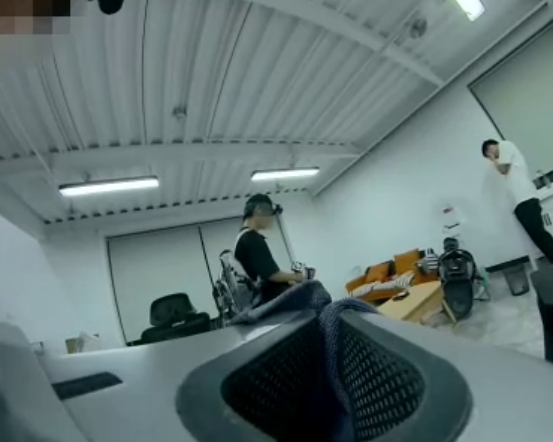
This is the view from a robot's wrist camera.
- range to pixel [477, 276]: 192.3 cm
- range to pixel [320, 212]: 531.8 cm
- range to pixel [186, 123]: 238.5 cm
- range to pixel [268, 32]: 154.8 cm
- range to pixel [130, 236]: 405.4 cm
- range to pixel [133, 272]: 389.8 cm
